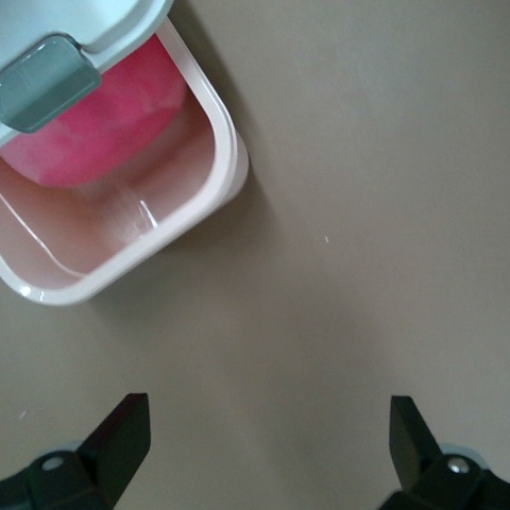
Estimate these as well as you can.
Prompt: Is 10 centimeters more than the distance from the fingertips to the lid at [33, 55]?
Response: No

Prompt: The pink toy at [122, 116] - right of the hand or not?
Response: No

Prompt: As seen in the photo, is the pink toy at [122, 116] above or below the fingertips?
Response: In the photo, the pink toy at [122, 116] is above the fingertips.

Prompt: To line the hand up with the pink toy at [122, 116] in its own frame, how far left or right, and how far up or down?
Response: Move the gripper 14.1 centimeters left and 15.8 centimeters up.

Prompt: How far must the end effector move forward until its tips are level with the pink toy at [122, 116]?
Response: 20.9 centimeters or so.

